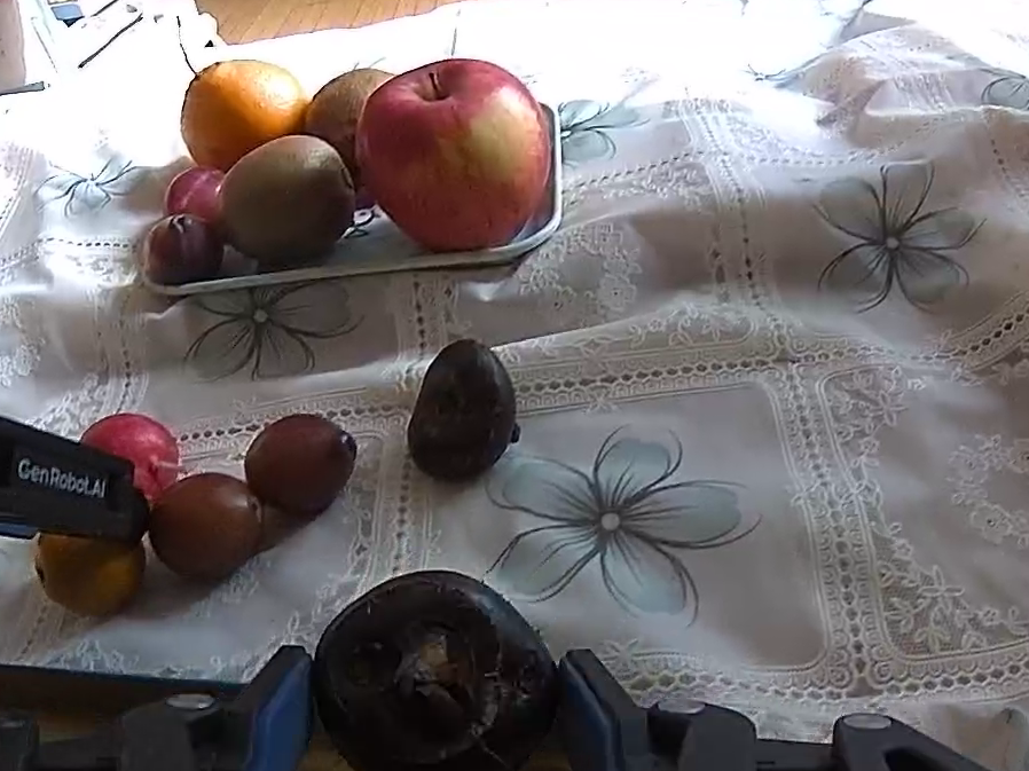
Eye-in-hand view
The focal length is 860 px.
Q: Jaw opening for the big apple at (455, 144), in inches? Leave out the unit.
A: 2.9
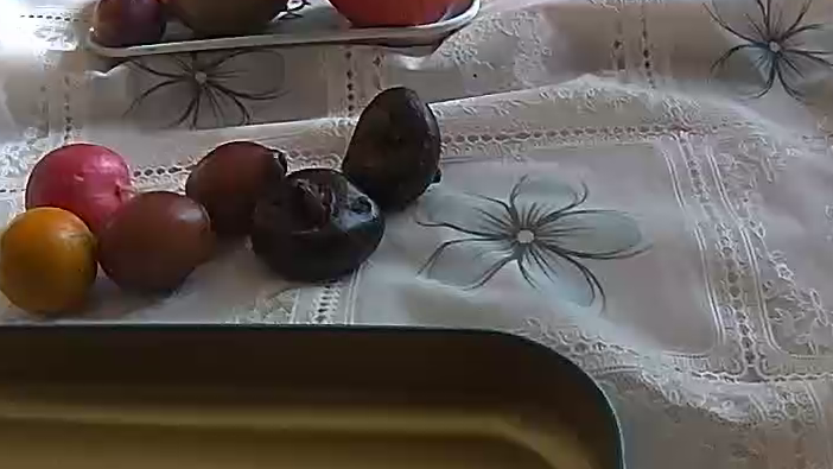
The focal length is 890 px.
Q: Jaw opening for the dark fruit at (316, 228), in inches? Leave out the unit.
A: 1.6
